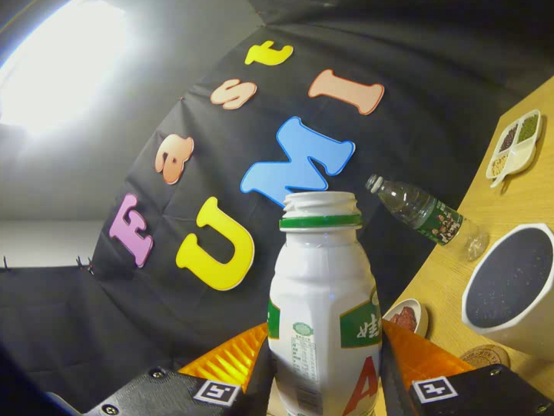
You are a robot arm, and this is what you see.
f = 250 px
**Question:** Work out how far the divided tray at (x=515, y=144) is from the small dish at (x=407, y=316). Use a full sentence.
**Answer:** The segment joining the divided tray at (x=515, y=144) and the small dish at (x=407, y=316) has a length of 391 mm.

**Question:** Work out how far the small dish at (x=407, y=316) is from the camera's viewpoint. Use a full sentence.
**Answer:** Looking through the camera, the small dish at (x=407, y=316) is about 303 mm away.

**Question:** What's the z-distance of the divided tray at (x=515, y=144) from the camera? Use a full sentence.
**Answer:** The divided tray at (x=515, y=144) is at a depth of 279 mm.

